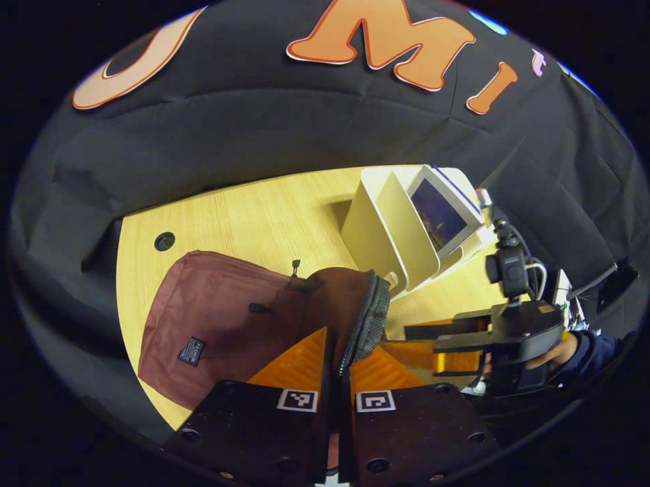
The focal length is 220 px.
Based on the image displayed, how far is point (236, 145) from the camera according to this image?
0.370m

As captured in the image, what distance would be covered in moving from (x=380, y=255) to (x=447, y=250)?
0.440 feet

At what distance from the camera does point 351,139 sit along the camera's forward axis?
1.573ft

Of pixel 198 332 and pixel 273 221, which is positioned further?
pixel 273 221

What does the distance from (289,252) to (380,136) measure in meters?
0.410

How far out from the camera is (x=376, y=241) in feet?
1.215

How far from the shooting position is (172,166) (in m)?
0.336

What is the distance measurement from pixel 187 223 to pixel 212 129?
0.254 m

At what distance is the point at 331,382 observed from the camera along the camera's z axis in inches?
3.17

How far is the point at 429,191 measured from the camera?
370mm

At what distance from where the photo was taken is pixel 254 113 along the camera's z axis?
30.9 cm

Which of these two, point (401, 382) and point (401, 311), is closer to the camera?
point (401, 382)

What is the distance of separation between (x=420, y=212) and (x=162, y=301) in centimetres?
50.9

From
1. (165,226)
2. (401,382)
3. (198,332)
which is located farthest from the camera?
(165,226)

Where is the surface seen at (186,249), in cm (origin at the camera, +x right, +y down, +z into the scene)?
(-30.0, 1.4, 40.0)

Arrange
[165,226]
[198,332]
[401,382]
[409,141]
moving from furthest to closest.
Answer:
[409,141] > [165,226] > [198,332] > [401,382]

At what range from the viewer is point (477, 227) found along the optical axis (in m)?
0.290

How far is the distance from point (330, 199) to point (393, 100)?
13.17 inches

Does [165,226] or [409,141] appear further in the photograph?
[409,141]

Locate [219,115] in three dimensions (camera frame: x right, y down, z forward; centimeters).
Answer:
(-18.5, -25.3, 28.0)

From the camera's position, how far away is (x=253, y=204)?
1.649 ft

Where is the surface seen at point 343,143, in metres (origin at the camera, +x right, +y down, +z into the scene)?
(0.045, -0.286, 0.487)

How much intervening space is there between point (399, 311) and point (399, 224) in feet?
0.686
